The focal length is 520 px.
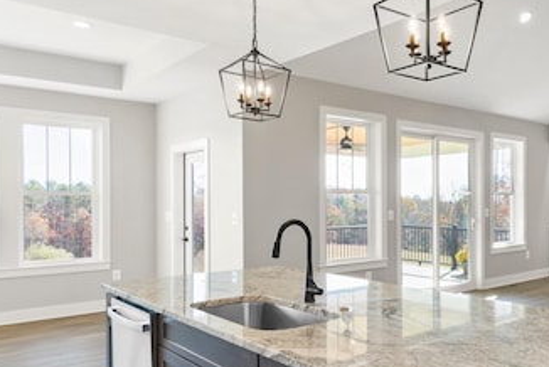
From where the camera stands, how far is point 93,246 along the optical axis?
6.87 m

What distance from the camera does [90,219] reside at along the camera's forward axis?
6860 millimetres

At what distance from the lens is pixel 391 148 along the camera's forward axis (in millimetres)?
6212

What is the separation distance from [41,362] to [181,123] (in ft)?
9.91

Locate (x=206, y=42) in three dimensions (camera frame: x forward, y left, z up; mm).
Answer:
(4752, 560, 1225)

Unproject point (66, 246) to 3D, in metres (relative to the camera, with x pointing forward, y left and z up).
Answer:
(6.72, 2.41, -0.77)

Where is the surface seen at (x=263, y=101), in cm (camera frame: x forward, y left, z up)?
(349, 5, 53)

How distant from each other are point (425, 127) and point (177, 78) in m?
3.07

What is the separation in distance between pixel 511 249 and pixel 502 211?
24.4 inches

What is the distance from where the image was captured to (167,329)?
243 centimetres

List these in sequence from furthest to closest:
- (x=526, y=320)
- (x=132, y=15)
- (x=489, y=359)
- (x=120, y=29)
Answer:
(x=120, y=29) > (x=132, y=15) > (x=526, y=320) > (x=489, y=359)

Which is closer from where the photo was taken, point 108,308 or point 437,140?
point 108,308

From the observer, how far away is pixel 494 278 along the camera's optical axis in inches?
287

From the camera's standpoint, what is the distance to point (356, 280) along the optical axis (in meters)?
2.97

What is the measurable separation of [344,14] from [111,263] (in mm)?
4512

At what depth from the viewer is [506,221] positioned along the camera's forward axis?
768 cm

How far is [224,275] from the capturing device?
3352 mm

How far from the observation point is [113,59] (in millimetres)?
6308

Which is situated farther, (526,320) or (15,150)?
(15,150)

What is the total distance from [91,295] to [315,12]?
4604 millimetres

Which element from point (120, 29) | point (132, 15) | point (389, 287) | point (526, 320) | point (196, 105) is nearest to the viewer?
point (526, 320)

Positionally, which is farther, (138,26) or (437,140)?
(437,140)

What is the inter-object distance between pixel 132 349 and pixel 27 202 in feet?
14.3
